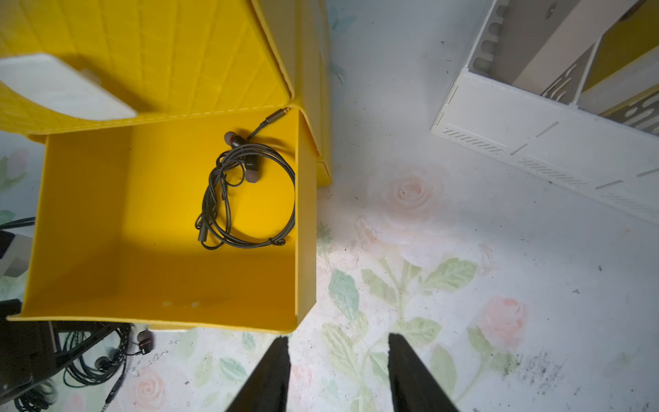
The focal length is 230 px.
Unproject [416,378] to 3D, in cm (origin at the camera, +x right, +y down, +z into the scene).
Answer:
(2.5, 4.6, 7.0)

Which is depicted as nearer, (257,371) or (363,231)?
(257,371)

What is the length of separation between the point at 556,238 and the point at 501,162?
0.294ft

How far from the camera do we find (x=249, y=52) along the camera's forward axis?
9.2 centimetres

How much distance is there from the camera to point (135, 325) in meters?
0.280

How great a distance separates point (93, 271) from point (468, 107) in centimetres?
34.3

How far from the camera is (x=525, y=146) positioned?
221 millimetres

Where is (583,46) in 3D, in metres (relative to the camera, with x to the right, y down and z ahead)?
(0.152, -0.095, 0.140)

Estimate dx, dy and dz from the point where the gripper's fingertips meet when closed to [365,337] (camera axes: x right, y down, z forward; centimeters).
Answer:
(3.4, 7.2, 15.0)

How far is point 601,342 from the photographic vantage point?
0.720 feet

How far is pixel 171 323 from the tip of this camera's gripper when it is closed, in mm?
95

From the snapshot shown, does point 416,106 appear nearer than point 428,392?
No

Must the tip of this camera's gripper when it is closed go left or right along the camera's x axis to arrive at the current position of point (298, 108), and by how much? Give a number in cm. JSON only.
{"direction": "left", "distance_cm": 2.0}

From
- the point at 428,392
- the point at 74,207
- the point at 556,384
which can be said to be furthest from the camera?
the point at 556,384

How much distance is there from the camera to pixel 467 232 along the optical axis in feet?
0.820

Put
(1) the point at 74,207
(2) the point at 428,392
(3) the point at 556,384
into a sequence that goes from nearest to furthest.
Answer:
(2) the point at 428,392 < (1) the point at 74,207 < (3) the point at 556,384

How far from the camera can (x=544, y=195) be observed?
246mm

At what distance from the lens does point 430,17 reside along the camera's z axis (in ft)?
0.967

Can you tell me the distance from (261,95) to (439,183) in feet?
0.705

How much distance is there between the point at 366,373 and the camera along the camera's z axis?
24.0cm

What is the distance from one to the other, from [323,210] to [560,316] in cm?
25.9

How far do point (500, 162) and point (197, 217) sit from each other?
0.312 metres

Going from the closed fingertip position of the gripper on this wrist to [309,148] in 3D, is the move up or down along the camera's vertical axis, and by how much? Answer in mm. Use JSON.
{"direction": "up", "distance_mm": 94}

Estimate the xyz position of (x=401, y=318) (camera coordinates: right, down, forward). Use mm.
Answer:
(73, 103, 244)

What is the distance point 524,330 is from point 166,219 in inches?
13.93

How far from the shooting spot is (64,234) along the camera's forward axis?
0.168 m
